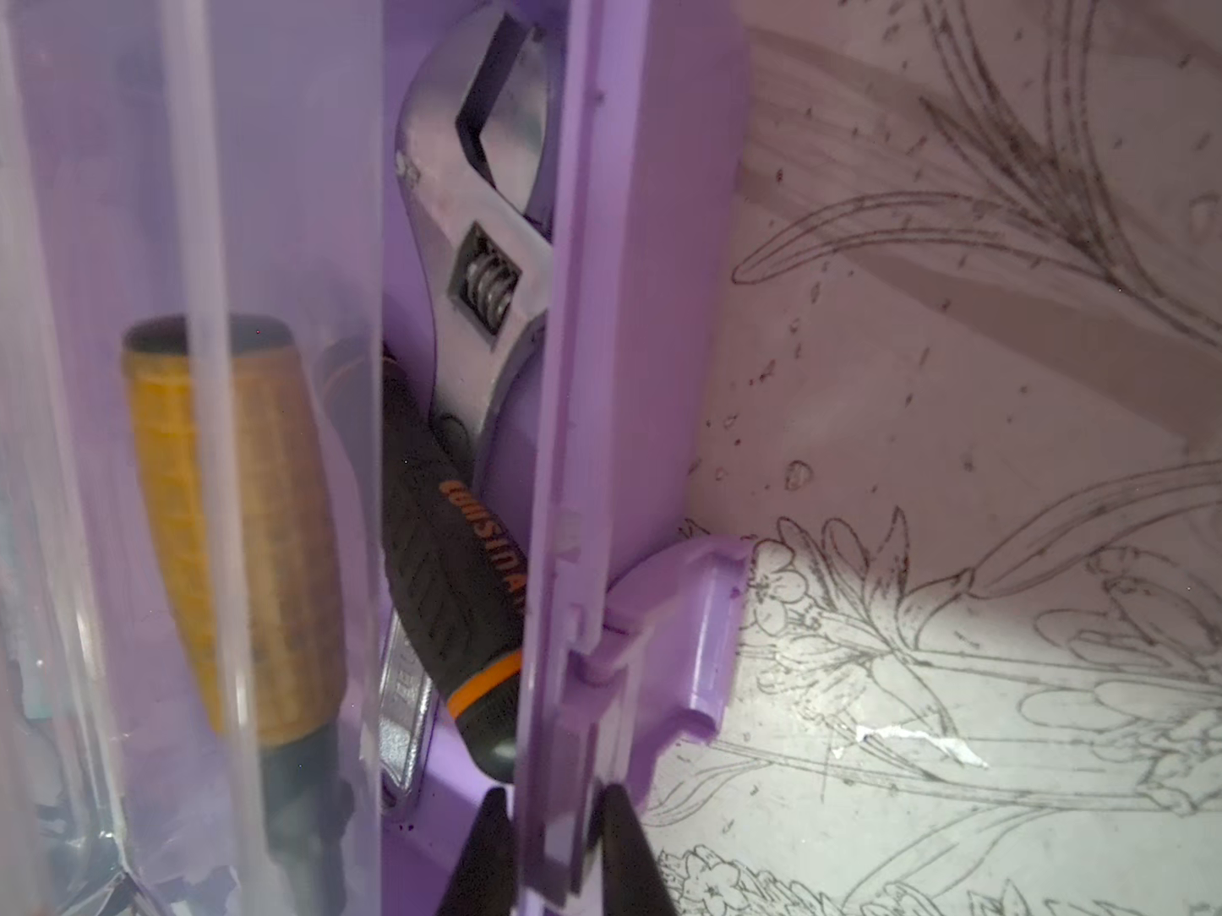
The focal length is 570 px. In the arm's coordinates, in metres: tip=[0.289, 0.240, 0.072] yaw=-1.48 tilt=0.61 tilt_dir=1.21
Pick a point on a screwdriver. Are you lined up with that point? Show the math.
Screwdriver: pixel (474, 670)
Spot straight below the gripper: (557, 822)
Error right in the picture ~ -0.037 m
Error up in the picture ~ 0.005 m
Picture right, in the arm's axes = (cos(yaw), sin(yaw)) = (cos(-1.48), sin(-1.48)) = (0.091, -0.996)
Picture up, in the arm's axes = (-sin(yaw), cos(yaw)) = (0.996, 0.091)
Move = error right * picture right + error up * picture up = -0.037 * (0.091, -0.996) + 0.005 * (0.996, 0.091) = (0.002, 0.037) m
Goal = tip + move = (0.289, 0.240) + (0.002, 0.037) = (0.291, 0.277) m
Distance to move = sqrt(0.002**2 + 0.037**2) = 0.037 m
Lined up (within 0.02 m)? 0.037 >= 0.02, so no
